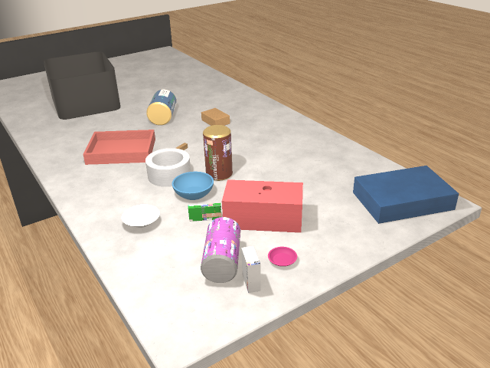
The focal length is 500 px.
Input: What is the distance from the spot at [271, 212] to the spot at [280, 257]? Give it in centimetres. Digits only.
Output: 10.0
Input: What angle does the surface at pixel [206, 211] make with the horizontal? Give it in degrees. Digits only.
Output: 90
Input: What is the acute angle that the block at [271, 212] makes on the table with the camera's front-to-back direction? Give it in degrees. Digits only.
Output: 83
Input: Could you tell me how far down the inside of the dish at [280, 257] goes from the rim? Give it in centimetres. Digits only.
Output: 0.8
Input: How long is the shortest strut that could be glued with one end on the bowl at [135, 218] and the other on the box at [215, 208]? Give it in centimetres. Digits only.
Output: 6.1
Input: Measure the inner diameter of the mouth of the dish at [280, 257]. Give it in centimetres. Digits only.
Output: 5.0
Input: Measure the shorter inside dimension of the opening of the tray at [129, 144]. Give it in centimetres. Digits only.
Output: 11.9
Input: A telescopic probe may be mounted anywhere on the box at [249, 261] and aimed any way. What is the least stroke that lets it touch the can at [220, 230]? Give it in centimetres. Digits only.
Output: 0.7
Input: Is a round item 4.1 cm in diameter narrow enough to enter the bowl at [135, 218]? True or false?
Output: true
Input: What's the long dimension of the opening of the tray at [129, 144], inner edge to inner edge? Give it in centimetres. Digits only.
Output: 15.4
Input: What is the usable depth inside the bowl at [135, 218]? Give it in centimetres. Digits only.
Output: 1.6
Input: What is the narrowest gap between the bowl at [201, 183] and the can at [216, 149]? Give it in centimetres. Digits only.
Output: 2.0
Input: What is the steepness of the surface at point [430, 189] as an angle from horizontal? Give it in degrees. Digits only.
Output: 0
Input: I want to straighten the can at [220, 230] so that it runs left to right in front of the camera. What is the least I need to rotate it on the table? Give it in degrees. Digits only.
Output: 87
